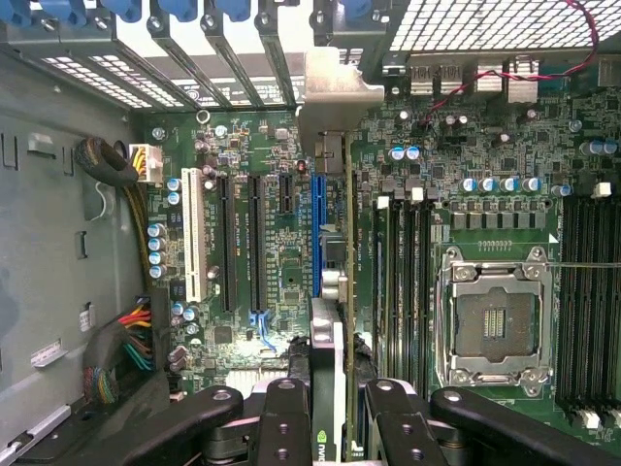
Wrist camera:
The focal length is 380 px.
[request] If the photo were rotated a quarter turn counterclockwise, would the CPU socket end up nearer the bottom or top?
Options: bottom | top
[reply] top
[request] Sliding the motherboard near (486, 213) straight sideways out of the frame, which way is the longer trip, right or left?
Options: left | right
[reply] left
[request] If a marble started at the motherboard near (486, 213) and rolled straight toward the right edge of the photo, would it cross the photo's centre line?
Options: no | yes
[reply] no
